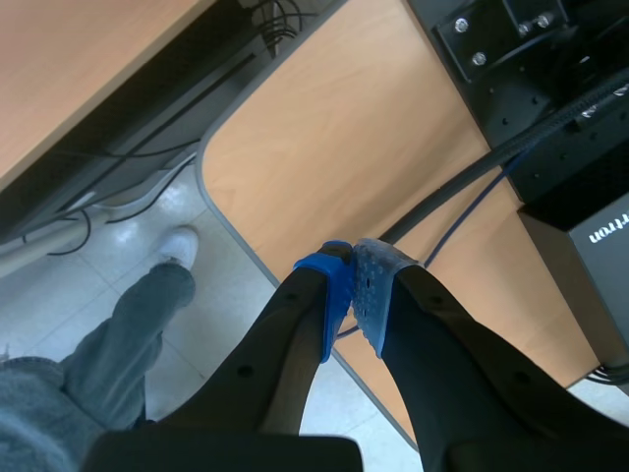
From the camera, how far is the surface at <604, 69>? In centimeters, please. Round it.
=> 28 centimeters
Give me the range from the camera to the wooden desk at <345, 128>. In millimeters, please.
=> 342 millimeters
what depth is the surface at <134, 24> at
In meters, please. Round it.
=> 0.32 meters
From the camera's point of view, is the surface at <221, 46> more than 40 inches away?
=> No
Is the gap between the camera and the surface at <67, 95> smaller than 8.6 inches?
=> No
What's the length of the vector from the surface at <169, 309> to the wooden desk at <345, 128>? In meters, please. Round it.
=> 0.74 meters
